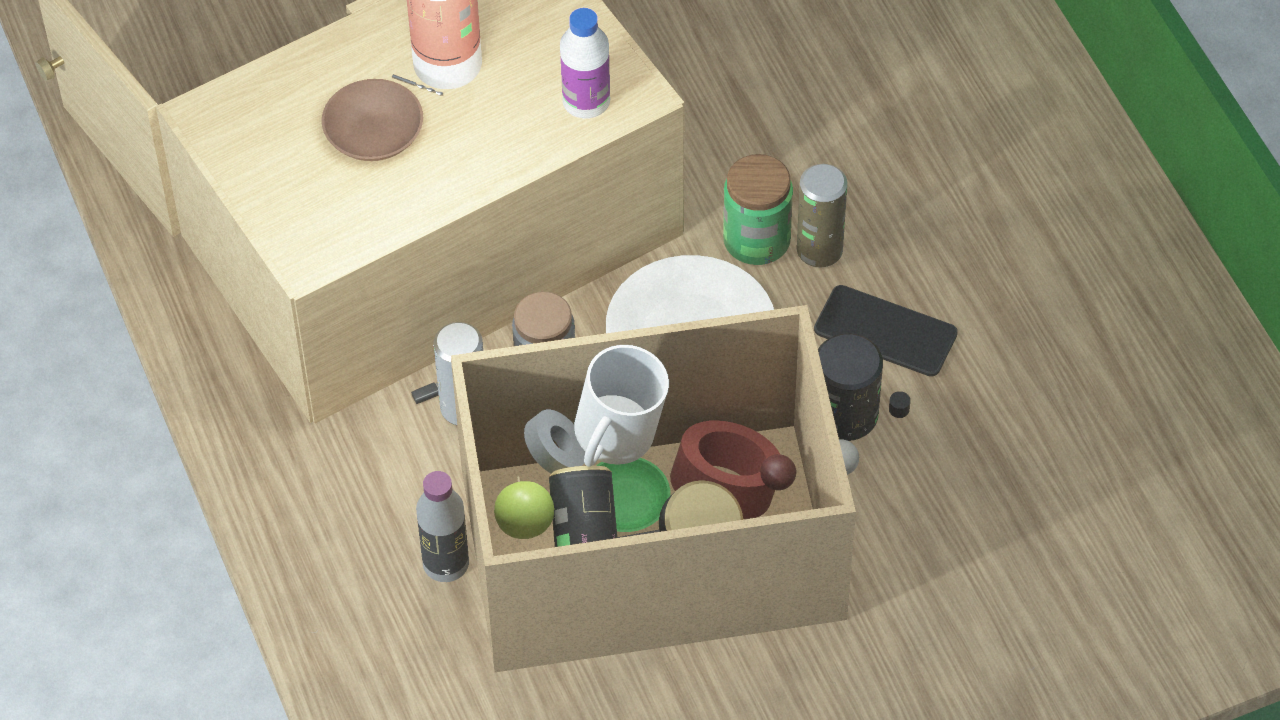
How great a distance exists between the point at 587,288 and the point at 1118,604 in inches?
27.87

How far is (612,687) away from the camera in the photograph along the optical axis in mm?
3653

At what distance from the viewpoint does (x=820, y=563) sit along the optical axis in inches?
141.27

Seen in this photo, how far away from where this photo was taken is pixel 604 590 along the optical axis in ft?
11.683

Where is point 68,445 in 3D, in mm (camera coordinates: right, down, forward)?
(-791, 118, 4793)

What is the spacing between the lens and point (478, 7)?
3868mm

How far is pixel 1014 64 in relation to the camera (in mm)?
4120

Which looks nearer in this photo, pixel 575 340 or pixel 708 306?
pixel 575 340

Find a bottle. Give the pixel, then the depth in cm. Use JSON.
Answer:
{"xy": [585, 66], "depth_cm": 370.4}

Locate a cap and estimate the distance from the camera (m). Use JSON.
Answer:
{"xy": [899, 404], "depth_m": 3.827}

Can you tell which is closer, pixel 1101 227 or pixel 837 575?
pixel 837 575

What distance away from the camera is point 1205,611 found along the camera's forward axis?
369.8cm

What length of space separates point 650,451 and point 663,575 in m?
0.286

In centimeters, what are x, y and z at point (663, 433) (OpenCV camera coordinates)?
(2.6, 8.1, 380.0)

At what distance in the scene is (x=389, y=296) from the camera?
12.269 feet

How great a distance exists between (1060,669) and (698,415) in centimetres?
48.0

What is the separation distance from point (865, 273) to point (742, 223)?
16.3 cm

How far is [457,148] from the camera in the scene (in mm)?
3757
